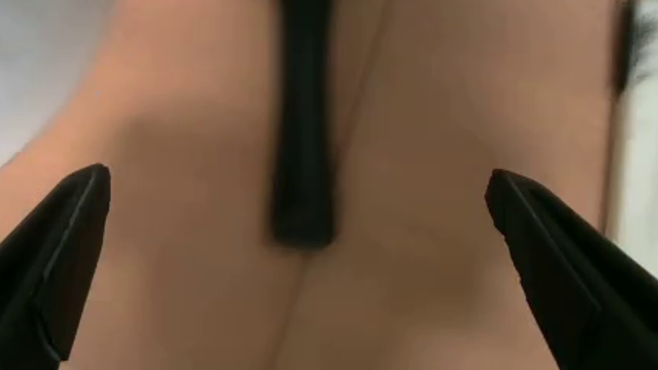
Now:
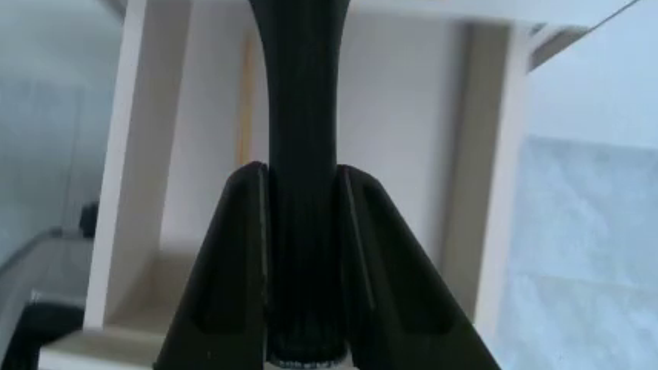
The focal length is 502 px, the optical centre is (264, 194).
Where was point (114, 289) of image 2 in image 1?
out of view
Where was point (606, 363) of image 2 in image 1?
out of view
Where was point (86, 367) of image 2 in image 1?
out of view
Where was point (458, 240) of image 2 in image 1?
out of view
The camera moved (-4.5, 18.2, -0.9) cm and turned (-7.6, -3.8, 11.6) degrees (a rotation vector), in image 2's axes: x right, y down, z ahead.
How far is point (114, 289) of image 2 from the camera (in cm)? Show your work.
In image 1: out of view, so can't triangulate
Depth ≈ 47.9 cm
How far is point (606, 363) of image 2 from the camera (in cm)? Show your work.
In image 1: out of view, so can't triangulate
Depth ≈ 90.0 cm
